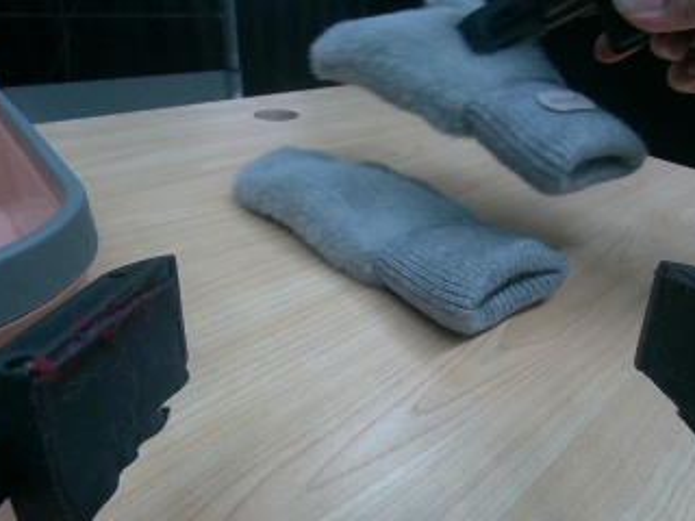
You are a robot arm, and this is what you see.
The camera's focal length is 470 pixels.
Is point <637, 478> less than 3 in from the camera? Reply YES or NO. NO.
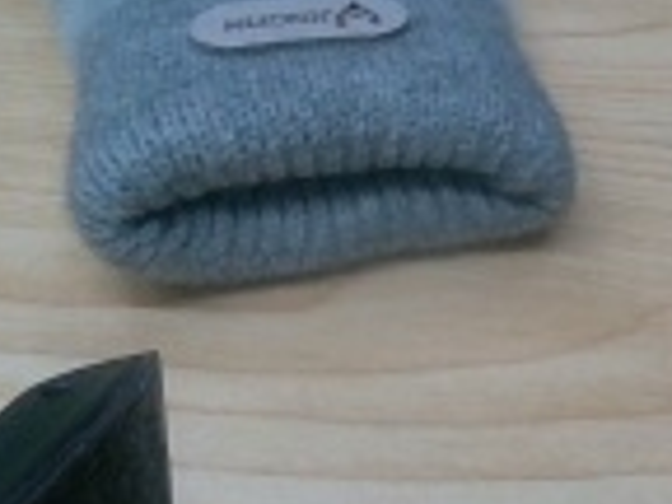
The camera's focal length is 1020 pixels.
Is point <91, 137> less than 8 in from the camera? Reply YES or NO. YES.
